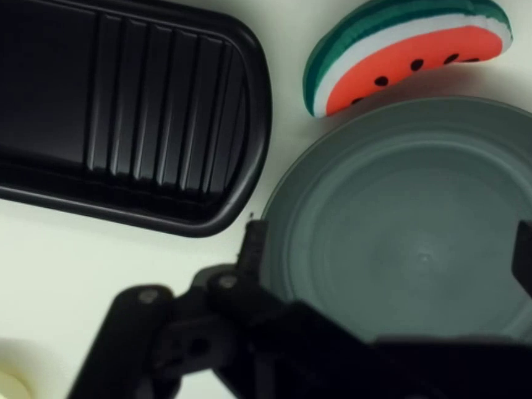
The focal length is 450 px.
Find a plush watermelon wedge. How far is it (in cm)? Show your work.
Location: (428, 26)
Edges: (304, 73), (498, 5)
Span in the image = sqrt((498 - 304)^2 + (73 - 5)^2) = 206 px
Physical span ≈ 12.1 cm
Distance from the camera = focal length * physical span / span in the image = 450 * 12.1 / 206 = 26.4 cm
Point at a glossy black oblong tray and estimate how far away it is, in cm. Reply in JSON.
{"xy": [87, 107], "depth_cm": 32.4}
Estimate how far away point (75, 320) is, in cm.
37.3
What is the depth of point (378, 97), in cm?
30.7
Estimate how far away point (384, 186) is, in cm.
32.5
